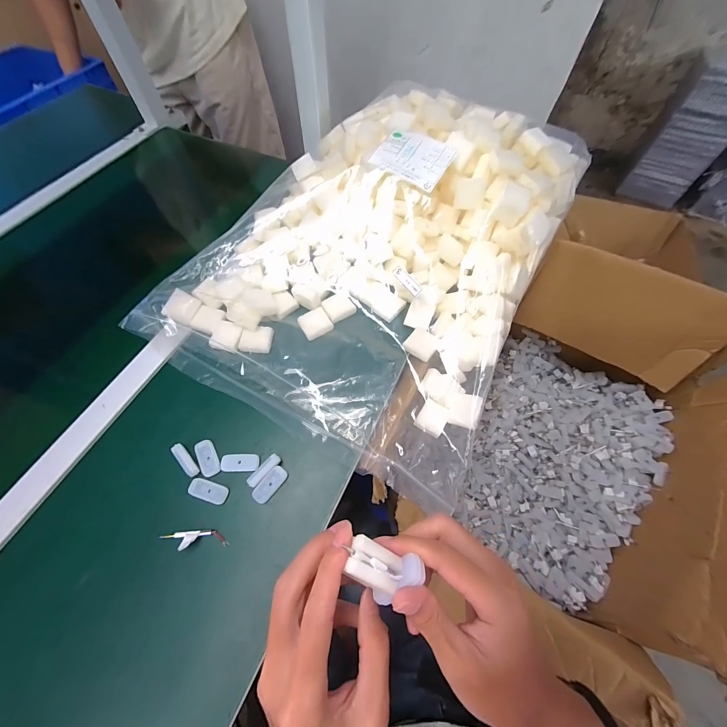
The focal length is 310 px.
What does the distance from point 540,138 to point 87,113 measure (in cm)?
153.3

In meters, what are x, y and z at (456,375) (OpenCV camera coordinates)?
(0.124, 0.016, 0.417)

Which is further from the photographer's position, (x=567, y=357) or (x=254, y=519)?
(x=567, y=357)

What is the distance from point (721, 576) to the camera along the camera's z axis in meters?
0.39

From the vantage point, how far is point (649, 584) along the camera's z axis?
0.46 meters

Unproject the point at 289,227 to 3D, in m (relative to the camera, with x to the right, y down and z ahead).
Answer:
(-0.116, -0.213, 0.486)

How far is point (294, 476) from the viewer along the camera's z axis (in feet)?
1.20

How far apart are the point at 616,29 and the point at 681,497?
7.044 ft

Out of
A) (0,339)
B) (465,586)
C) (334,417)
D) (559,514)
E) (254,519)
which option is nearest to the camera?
(465,586)

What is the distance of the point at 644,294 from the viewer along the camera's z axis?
50.9 cm

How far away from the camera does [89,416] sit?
0.40 m

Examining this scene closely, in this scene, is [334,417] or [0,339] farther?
[0,339]

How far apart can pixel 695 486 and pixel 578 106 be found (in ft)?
7.08

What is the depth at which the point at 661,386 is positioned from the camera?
574 mm

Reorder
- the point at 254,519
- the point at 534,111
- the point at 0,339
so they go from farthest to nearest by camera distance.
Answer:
the point at 0,339 → the point at 534,111 → the point at 254,519

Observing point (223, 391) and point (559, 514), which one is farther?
point (559, 514)

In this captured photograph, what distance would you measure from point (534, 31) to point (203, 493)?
1.20 meters

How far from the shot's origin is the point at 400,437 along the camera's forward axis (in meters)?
0.39

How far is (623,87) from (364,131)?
6.278ft

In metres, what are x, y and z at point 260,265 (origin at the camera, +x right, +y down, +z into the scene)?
(-0.159, -0.152, 0.480)

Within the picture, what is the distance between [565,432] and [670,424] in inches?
6.69

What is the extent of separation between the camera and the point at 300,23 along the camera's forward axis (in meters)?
0.44

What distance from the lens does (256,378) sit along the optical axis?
0.37m
